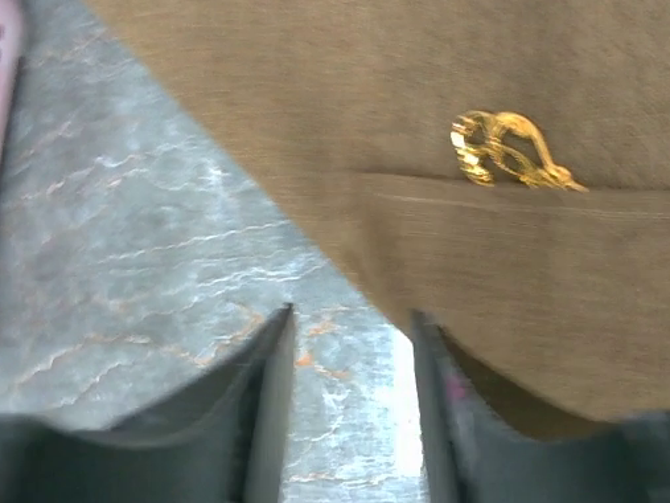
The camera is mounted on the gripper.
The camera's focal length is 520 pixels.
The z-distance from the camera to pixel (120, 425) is 0.076 m.
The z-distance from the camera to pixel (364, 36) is 0.181 m.
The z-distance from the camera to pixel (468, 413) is 0.077 m.
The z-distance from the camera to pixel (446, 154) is 0.174 m.
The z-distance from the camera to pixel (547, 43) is 0.157 m.
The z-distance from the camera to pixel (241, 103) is 0.205 m.
